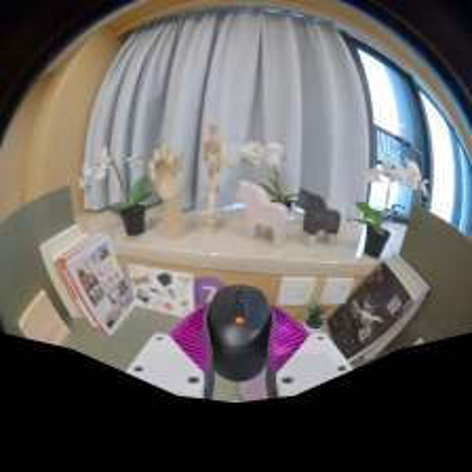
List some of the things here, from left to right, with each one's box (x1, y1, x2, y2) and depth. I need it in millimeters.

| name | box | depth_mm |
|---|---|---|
| red and white book | [61, 234, 135, 335] | 364 |
| white potted orchid | [78, 148, 152, 236] | 483 |
| white sticker sheet | [129, 263, 196, 318] | 478 |
| wooden mannequin | [150, 148, 185, 240] | 431 |
| wooden mannequin | [202, 122, 234, 228] | 490 |
| pink horse figurine | [236, 181, 289, 247] | 466 |
| white potted orchid | [240, 141, 297, 209] | 480 |
| white wall socket | [276, 278, 316, 306] | 438 |
| black animal figurine | [295, 190, 341, 247] | 444 |
| small green potted plant | [306, 301, 327, 333] | 410 |
| white wall socket | [320, 278, 354, 306] | 429 |
| black book | [329, 263, 413, 362] | 317 |
| small green potted plant | [352, 202, 400, 257] | 391 |

